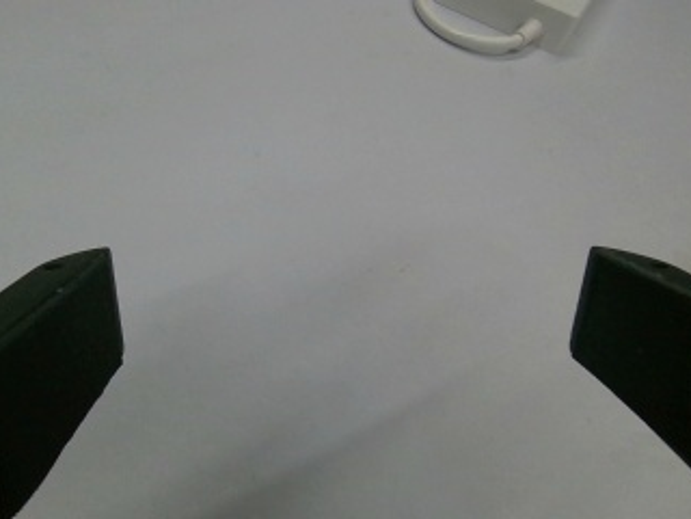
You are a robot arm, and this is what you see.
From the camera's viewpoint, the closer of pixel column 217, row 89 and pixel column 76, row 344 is pixel column 76, row 344.
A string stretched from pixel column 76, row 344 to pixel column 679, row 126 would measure 31.1 centimetres.
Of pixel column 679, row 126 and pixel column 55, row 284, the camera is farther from pixel column 679, row 126.
